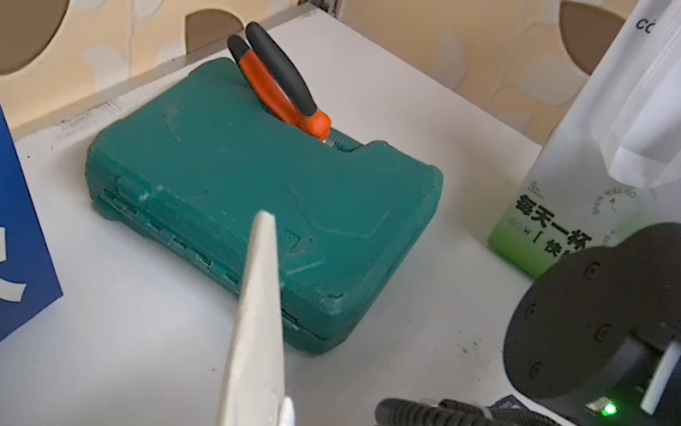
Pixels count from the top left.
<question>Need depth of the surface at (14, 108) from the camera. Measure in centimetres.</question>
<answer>Around 50.5 cm.</answer>
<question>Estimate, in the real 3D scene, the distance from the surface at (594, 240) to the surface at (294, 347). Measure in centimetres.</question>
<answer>Around 24.0 cm.</answer>
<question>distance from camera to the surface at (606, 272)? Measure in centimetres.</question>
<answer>Around 21.1 cm.</answer>
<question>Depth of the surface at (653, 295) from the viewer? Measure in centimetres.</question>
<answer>Around 19.0 cm.</answer>
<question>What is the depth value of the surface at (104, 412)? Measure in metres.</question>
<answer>Around 0.335 m.</answer>
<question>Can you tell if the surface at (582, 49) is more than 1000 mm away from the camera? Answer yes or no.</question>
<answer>No.</answer>
